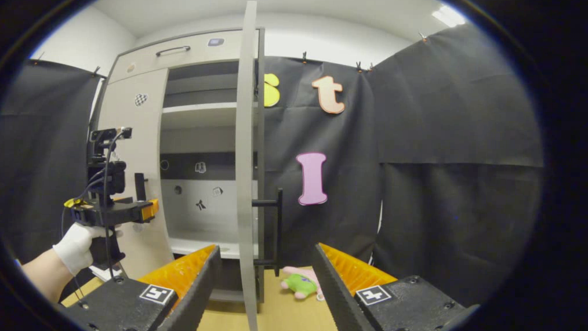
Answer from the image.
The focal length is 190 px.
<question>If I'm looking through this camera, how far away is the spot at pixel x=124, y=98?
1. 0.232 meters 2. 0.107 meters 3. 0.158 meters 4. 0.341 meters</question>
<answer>4</answer>
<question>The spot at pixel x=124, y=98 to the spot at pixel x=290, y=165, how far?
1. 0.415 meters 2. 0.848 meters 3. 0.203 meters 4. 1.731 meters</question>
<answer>2</answer>
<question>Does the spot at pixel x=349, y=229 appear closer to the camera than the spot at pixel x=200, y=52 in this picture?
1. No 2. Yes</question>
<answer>1</answer>
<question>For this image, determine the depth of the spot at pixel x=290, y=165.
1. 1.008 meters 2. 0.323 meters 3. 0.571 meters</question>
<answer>1</answer>
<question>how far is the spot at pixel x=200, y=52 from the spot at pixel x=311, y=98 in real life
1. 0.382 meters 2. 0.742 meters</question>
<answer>2</answer>
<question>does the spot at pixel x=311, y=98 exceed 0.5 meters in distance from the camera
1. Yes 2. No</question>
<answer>1</answer>
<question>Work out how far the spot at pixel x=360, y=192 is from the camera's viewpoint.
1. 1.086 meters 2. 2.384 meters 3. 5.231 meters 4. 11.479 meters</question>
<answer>1</answer>
